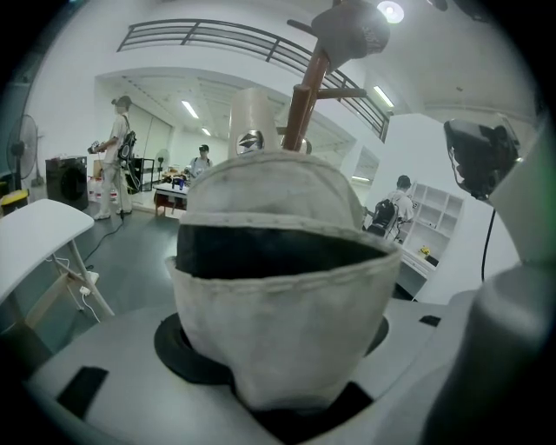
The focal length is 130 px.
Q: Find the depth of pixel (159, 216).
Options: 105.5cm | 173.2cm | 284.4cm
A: 173.2cm
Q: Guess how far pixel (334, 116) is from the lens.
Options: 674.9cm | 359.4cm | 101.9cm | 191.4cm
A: 191.4cm
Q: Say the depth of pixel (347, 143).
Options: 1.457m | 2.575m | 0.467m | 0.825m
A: 2.575m
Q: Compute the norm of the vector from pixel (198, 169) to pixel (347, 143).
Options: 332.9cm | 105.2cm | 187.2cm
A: 332.9cm
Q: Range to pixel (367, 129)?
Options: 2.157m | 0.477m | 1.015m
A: 2.157m
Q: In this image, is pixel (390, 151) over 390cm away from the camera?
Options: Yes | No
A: No
